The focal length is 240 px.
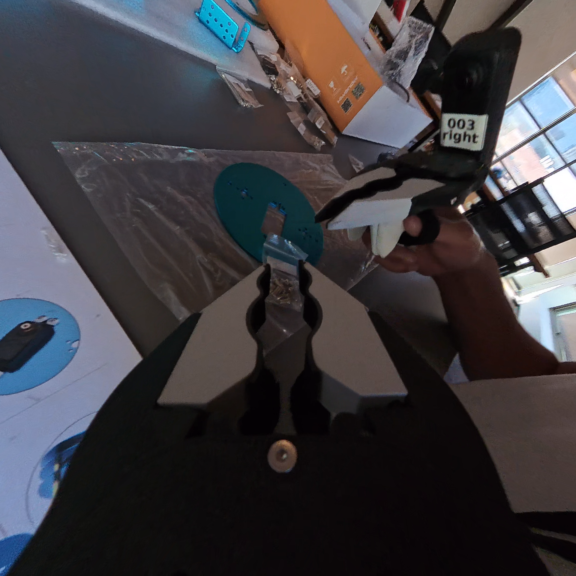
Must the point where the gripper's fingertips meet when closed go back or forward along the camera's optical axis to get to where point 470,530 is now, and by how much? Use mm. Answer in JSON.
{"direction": "back", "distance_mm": 112}

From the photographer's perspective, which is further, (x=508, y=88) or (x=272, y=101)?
(x=272, y=101)

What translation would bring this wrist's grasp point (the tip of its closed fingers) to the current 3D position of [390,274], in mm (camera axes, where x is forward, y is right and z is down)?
(169, 136, -3)

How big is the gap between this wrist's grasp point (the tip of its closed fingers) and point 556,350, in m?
3.784

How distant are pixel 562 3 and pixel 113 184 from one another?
7180 millimetres

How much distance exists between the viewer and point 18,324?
103 millimetres

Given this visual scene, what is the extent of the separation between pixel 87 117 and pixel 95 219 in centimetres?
8.0

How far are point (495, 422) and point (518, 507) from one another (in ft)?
0.229

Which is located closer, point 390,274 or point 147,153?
point 147,153

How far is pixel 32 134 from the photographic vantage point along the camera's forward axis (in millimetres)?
136

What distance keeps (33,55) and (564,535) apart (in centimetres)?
44.3

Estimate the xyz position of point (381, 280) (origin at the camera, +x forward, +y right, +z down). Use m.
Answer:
(0.301, 0.116, -0.010)

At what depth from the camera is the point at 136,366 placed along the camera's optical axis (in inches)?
2.84

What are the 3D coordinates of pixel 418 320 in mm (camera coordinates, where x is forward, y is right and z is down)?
(315, 170, 42)

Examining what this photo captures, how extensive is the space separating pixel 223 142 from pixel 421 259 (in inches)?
9.49

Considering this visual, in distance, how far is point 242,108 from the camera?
0.273 meters

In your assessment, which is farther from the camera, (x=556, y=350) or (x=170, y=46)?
(x=556, y=350)

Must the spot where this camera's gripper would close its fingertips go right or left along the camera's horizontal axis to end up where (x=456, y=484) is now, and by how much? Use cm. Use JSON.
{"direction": "right", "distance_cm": 3.4}

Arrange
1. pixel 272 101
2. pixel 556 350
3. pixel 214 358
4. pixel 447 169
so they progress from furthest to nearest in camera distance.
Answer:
pixel 556 350
pixel 272 101
pixel 447 169
pixel 214 358

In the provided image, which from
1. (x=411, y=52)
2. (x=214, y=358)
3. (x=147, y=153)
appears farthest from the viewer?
(x=411, y=52)

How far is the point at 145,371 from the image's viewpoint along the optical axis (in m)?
0.072

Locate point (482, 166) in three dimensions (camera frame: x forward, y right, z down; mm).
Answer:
(205, 165, -103)

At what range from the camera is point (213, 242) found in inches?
6.99

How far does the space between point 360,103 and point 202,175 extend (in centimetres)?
32.9

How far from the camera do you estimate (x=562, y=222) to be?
5.120 ft

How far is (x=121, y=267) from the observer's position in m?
0.136

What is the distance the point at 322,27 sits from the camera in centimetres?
38.0
